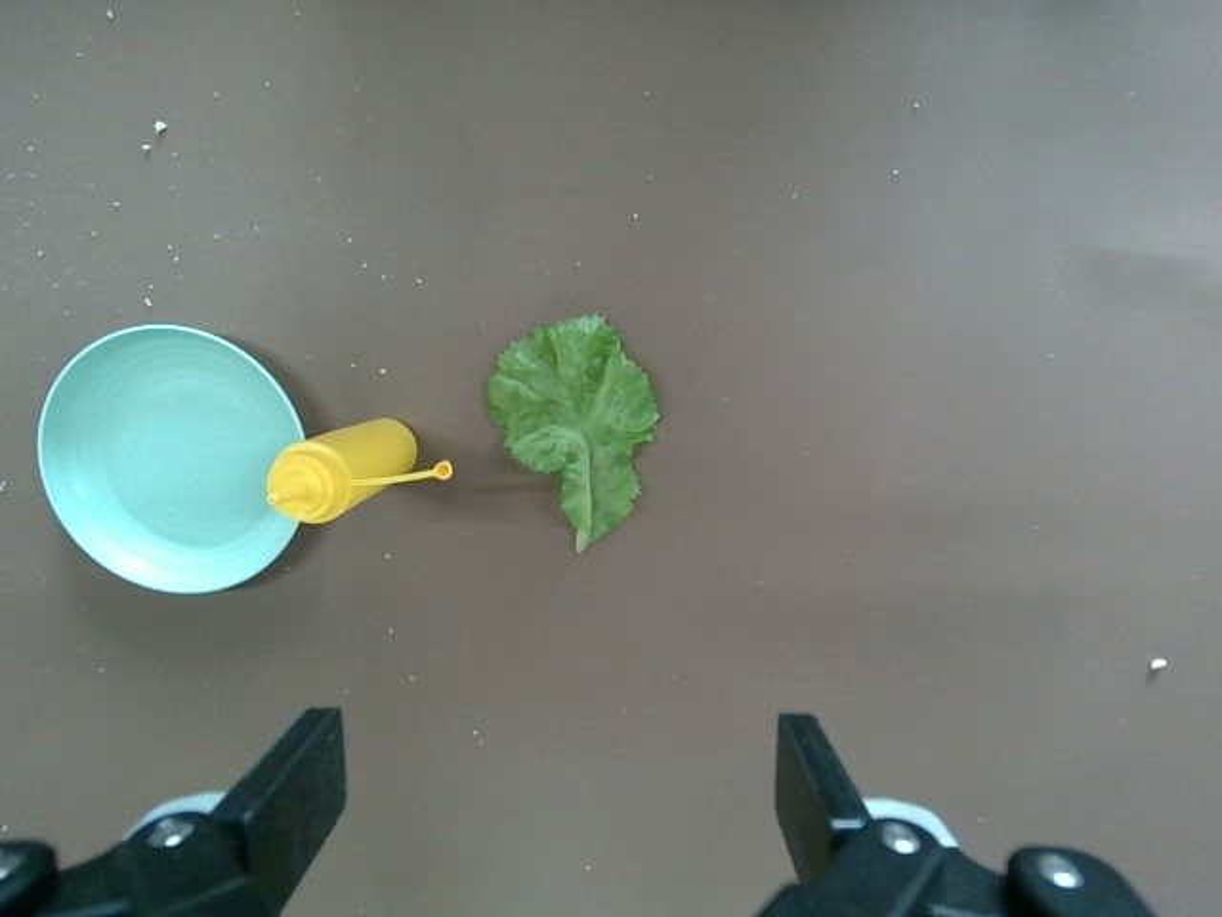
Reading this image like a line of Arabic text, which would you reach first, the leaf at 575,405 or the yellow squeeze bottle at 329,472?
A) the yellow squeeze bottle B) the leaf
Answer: B
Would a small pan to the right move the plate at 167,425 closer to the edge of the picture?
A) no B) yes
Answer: B
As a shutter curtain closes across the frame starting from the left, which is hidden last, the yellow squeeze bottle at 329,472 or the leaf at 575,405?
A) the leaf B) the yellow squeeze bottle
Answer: A
